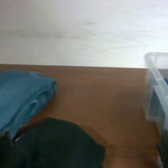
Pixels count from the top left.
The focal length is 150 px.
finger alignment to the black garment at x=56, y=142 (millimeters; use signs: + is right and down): [-50, 123]
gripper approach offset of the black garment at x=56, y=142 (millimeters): 111
